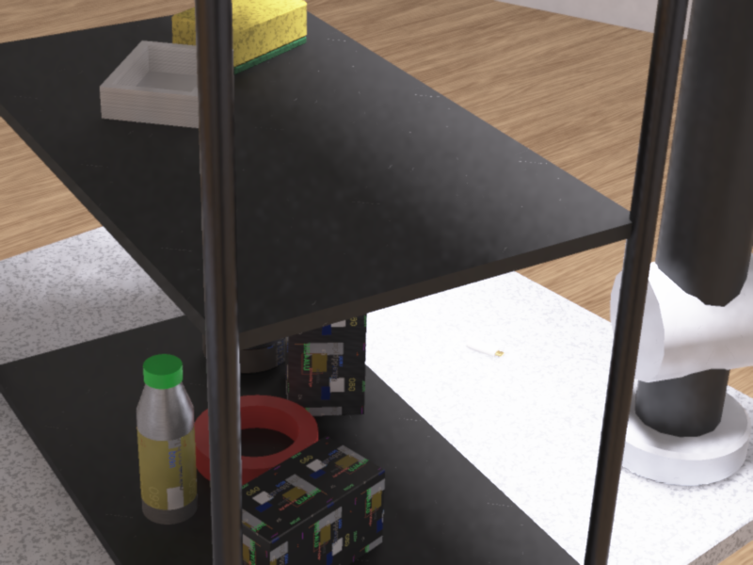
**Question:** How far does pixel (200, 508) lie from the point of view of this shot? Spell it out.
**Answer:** One hundred twenty centimetres

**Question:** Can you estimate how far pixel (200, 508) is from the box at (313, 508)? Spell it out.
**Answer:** Fifteen centimetres

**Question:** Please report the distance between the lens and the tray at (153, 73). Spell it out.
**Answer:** One hundred seventeen centimetres

